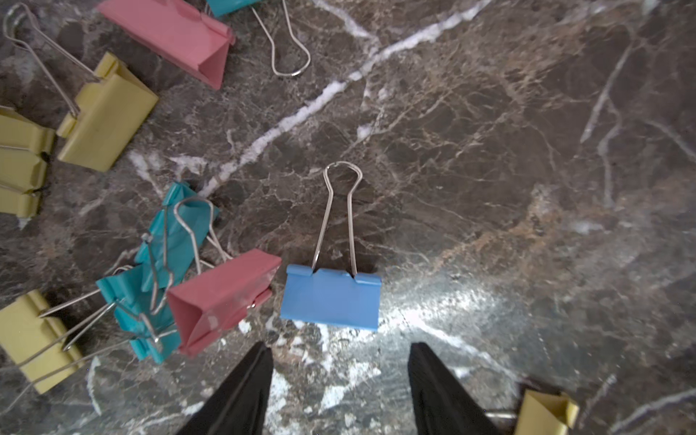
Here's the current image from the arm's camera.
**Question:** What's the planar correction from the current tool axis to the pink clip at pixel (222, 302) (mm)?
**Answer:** 48 left, then 14 up

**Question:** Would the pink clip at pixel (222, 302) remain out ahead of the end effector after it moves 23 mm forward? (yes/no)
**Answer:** No

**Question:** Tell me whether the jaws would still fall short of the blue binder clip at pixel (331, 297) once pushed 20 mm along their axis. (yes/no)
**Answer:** Yes

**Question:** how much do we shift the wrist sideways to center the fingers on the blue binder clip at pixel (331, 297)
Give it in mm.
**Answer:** 5 left

